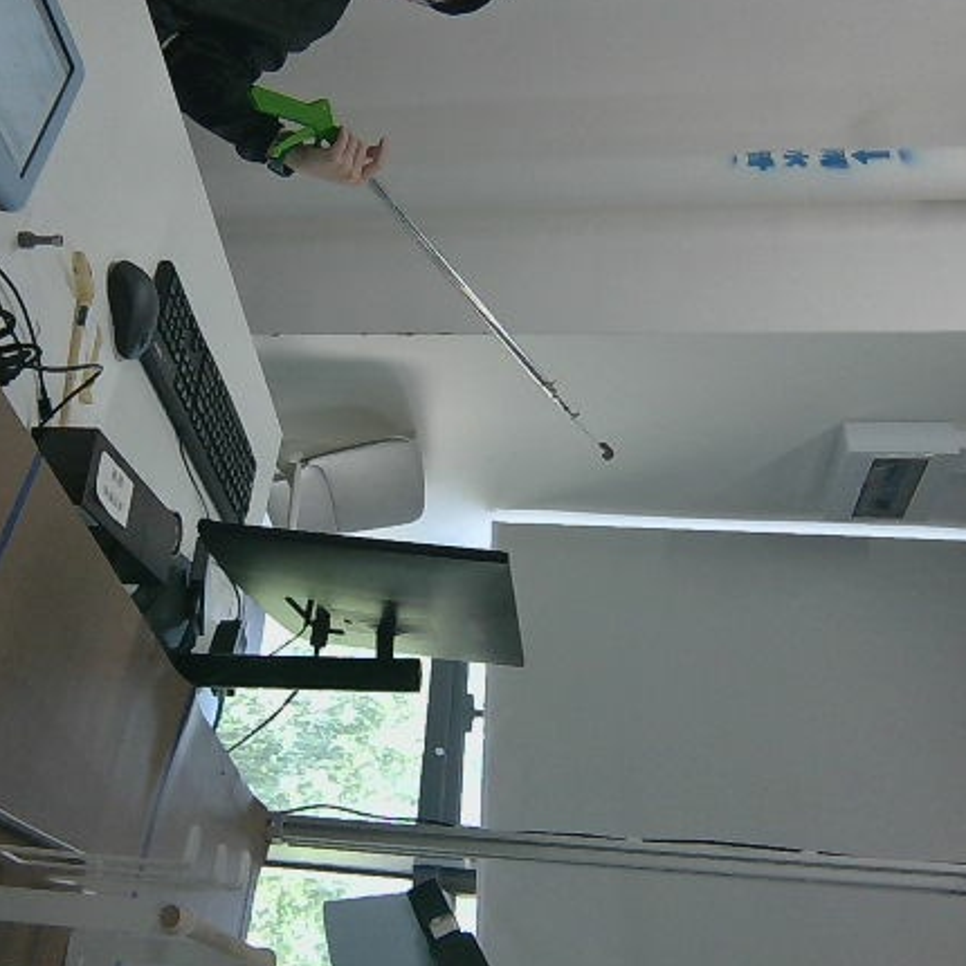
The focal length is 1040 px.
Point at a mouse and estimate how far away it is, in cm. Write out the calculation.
Location: (133, 295)
Edges: (129, 262), (139, 356)
Apparent size = √((139 - 129)² + (356 - 262)²) = 95 px
Actual size ≈ 10.5 cm
Distance = focal length × actual size / apparent size = 1040 × 10.5 / 95 = 114.9 cm
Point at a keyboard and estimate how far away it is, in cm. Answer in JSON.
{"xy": [178, 362], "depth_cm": 132.2}
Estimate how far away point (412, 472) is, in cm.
262.8
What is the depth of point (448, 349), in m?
2.42
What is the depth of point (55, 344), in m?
1.04
